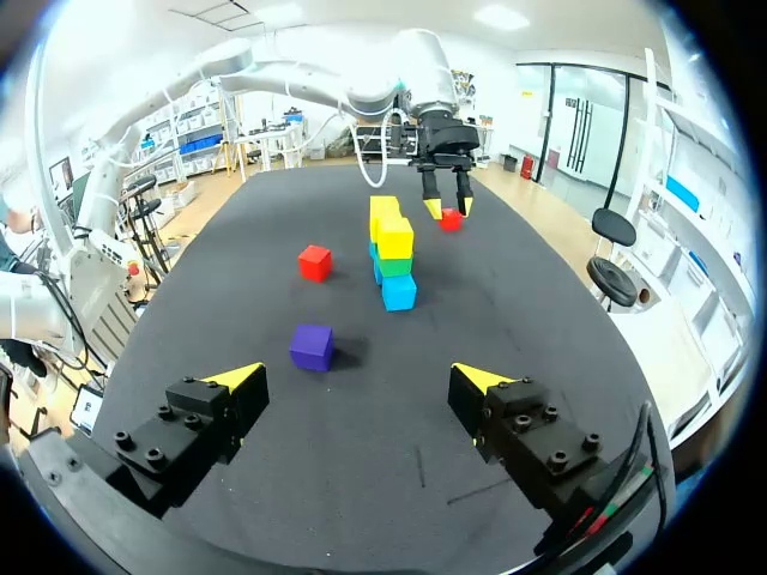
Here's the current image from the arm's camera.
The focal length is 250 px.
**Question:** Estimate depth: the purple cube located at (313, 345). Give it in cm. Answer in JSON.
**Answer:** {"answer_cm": 20.0}

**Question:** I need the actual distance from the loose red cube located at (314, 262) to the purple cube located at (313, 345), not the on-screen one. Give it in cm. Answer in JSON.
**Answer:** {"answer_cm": 11.6}

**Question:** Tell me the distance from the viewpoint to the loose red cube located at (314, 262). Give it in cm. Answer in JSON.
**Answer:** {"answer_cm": 28.8}

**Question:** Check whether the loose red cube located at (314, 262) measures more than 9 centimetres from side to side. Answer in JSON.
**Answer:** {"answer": false}

